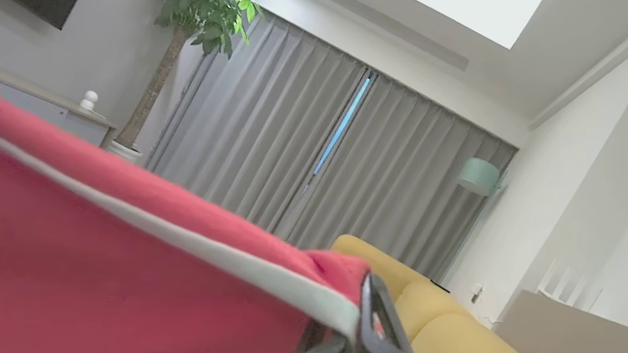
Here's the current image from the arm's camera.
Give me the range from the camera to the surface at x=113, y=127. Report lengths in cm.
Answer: 303.1 cm
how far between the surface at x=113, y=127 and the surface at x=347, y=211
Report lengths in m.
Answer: 1.923 m
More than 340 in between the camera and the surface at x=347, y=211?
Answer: no
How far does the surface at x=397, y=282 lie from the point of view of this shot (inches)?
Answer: 105.3 in
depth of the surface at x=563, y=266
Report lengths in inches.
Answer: 63.8 in
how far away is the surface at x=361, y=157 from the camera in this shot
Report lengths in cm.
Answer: 380.9 cm
